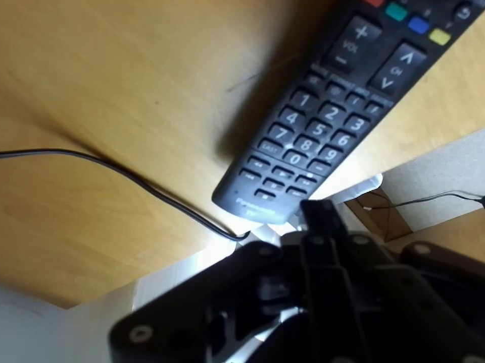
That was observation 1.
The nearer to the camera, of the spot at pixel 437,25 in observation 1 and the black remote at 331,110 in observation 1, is the spot at pixel 437,25 in observation 1.
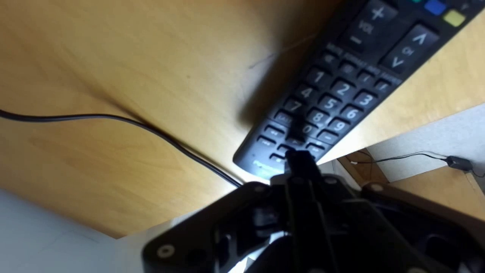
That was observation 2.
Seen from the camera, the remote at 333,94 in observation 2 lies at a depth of 14.5 cm.
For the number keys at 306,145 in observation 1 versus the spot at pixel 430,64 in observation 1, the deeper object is the number keys at 306,145 in observation 1.
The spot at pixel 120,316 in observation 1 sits 39.6 cm from the camera.
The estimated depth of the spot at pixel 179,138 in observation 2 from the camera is 20.8 cm.
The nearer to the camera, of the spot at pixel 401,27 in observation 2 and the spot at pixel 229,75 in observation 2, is the spot at pixel 401,27 in observation 2.
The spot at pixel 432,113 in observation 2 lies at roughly 17.8 cm from the camera.
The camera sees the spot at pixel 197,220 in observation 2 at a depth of 9.9 cm.
